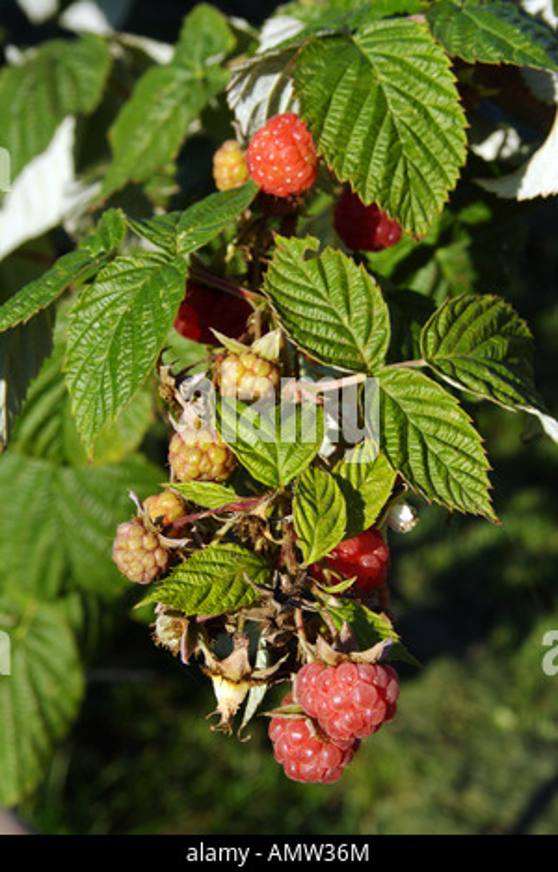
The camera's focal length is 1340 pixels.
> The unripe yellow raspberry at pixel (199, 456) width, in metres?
That'd be about 0.013 metres.
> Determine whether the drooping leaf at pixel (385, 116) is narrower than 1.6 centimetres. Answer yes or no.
no
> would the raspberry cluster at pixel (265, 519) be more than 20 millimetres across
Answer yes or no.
yes
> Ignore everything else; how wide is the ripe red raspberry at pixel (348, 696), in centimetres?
Approximately 1.9 centimetres.
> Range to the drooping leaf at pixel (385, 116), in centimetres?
29.9 centimetres.
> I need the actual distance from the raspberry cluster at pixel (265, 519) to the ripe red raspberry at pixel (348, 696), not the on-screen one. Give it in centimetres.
I'd say 3.8 centimetres.
